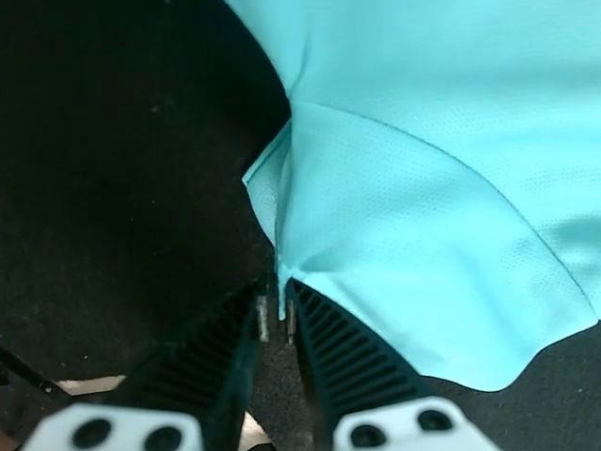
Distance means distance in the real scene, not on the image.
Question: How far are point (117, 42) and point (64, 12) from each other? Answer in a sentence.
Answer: The distance is about 18 millimetres.

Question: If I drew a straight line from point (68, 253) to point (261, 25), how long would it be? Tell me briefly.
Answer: About 116 millimetres.

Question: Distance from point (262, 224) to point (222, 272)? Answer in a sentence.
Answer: I get 29 millimetres.

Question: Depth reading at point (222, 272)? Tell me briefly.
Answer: About 176 millimetres.

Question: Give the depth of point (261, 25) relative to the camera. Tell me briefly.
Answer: Close to 134 millimetres.

